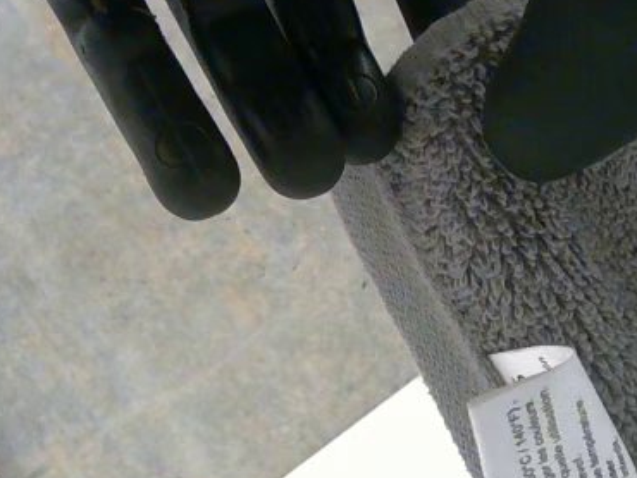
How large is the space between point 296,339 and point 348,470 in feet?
0.437

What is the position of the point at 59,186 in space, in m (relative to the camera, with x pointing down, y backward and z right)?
(-0.047, -0.614, -0.227)

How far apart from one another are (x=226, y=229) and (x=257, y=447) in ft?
0.662

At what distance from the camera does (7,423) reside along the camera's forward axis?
2.048 ft

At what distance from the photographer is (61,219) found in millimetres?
616

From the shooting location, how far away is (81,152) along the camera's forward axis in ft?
2.013

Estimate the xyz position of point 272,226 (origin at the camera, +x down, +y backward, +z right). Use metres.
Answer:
(-0.012, -0.625, -0.040)

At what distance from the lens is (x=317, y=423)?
2.087 feet

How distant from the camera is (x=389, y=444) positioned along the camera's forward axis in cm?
53.2

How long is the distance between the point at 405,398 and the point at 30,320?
0.338 metres

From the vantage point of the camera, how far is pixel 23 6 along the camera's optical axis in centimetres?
60.3

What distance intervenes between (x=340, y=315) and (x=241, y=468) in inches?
6.49

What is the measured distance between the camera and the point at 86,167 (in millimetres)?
614

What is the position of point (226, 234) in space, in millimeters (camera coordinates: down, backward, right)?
(-5, -624, -82)

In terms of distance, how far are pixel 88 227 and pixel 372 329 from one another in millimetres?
271

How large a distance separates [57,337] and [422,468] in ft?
1.143

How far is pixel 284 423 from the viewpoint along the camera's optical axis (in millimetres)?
635

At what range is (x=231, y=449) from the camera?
24.95 inches
